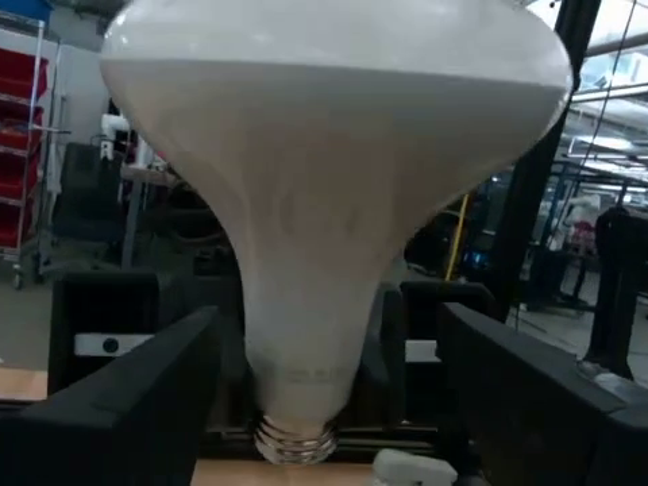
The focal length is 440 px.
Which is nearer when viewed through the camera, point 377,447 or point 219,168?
point 219,168

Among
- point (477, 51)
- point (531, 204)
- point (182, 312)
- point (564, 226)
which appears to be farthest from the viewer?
point (564, 226)

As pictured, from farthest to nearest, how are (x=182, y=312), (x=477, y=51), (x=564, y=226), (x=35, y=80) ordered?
1. (x=564, y=226)
2. (x=35, y=80)
3. (x=182, y=312)
4. (x=477, y=51)

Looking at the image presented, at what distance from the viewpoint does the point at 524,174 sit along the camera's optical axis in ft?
1.930

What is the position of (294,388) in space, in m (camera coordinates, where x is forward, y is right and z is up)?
(0.105, -0.007, -0.035)

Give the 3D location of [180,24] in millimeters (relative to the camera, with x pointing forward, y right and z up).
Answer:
(72, -24, 37)

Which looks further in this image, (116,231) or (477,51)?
(116,231)

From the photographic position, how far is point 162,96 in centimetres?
7.3

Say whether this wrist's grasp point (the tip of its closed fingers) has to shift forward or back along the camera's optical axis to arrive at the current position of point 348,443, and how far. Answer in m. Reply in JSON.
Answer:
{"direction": "forward", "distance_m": 0.485}

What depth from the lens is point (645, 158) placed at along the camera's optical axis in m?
4.430

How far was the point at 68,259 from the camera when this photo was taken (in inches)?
124.13

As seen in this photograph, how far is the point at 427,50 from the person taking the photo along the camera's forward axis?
0.072 meters

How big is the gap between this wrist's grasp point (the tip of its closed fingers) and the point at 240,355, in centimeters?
2.4

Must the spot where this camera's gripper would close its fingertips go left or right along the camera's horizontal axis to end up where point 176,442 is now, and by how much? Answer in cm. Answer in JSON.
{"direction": "left", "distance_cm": 2.8}

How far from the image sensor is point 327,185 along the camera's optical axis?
79mm

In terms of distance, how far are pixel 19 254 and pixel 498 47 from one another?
10.876ft

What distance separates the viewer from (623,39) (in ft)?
12.115

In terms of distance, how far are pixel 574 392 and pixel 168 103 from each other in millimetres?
79

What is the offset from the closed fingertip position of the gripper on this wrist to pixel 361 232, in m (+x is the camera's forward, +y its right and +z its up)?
(-0.023, 0.006, 0.022)

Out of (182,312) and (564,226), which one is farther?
(564,226)

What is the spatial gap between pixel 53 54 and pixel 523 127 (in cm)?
362.1

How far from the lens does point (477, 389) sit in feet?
0.299

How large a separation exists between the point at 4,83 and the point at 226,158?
3271 millimetres

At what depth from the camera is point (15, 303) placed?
2.496m

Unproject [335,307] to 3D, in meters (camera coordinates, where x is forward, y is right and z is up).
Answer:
(0.098, 0.002, -0.014)

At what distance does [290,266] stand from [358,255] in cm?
1.4

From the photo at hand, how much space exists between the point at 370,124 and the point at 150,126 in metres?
0.040
